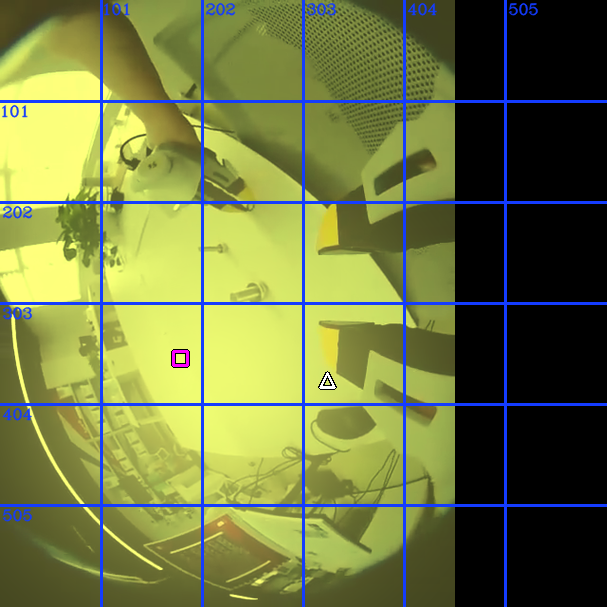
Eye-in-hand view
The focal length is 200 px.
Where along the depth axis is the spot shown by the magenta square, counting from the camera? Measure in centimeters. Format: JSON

{"answer_cm": 60.6}

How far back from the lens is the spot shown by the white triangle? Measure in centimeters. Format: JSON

{"answer_cm": 27.5}

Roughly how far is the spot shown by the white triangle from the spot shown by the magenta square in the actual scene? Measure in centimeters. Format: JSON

{"answer_cm": 46.4}

